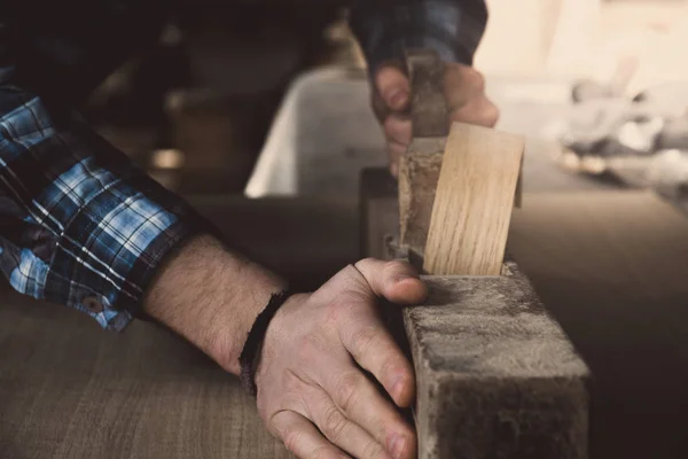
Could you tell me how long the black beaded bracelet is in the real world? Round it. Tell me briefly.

Probably 6 cm.

